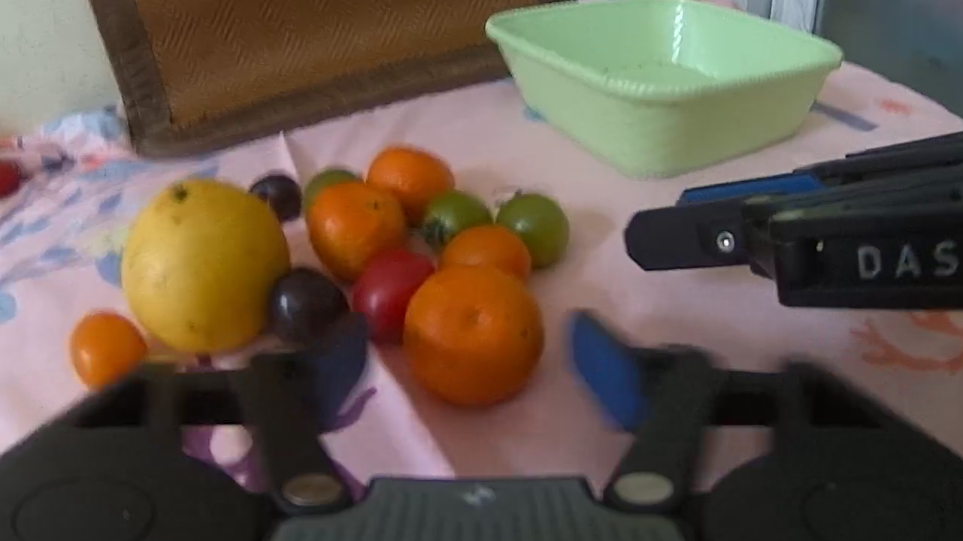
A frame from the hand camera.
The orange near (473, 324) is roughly 4 cm across.
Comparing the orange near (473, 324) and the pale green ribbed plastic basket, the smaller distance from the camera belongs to the orange.
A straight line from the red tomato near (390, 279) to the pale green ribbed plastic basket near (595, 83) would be 13 cm long.
